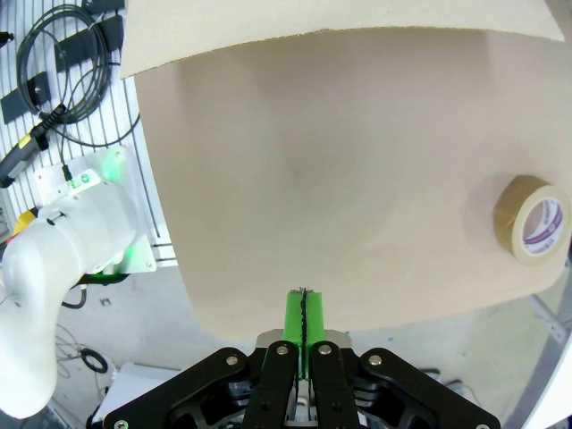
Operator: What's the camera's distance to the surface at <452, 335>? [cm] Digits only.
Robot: 152.3
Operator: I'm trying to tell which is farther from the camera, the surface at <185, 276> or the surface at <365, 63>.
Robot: surface at <185, 276>
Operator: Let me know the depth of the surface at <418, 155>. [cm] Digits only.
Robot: 35.3
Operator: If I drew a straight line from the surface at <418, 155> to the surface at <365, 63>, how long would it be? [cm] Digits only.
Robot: 12.1
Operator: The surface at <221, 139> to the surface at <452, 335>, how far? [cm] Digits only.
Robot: 167.0
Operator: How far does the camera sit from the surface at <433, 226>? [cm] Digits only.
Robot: 38.5
